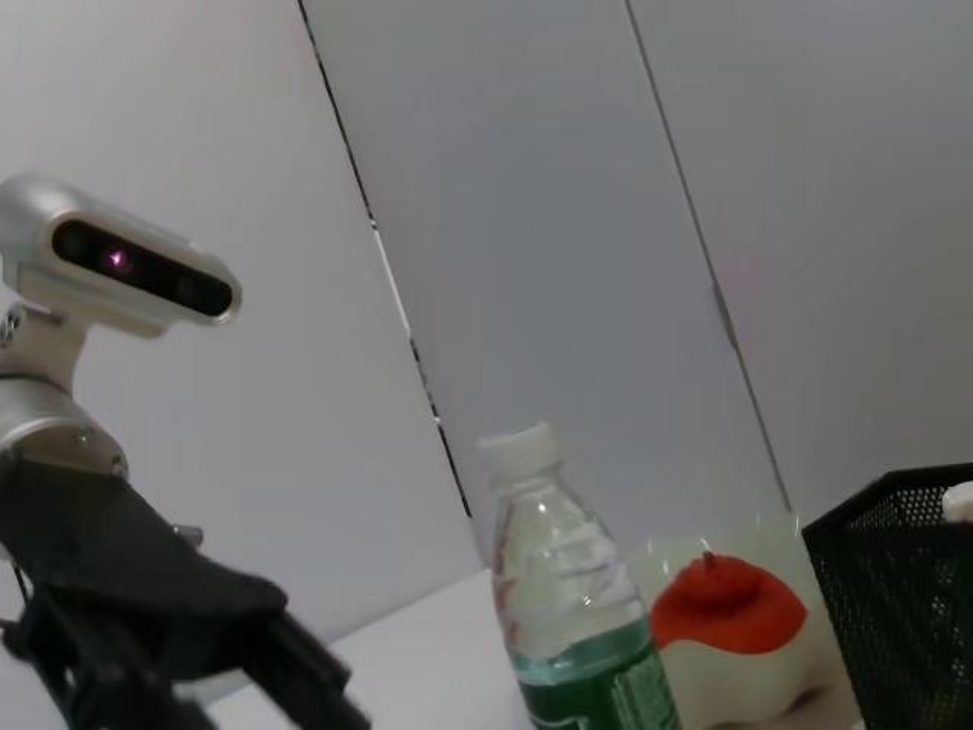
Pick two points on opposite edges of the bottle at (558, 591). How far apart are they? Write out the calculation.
Actual size ≈ 5.5 cm
Edge pixels: (496, 610), (626, 571)
Apparent size = √((626 - 496)² + (610 - 571)²) = 136 px
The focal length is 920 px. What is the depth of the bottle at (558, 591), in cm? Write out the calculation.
Depth = focal length · actual size / apparent size = 920 · 5.5 / 136 = 37.2 cm
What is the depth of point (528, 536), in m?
0.368
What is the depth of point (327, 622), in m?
0.875
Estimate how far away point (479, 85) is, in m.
0.774
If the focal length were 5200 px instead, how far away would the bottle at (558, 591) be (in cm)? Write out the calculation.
Depth = focal length · actual size / apparent size = 5200 · 5.5 / 136 = 210.3 cm
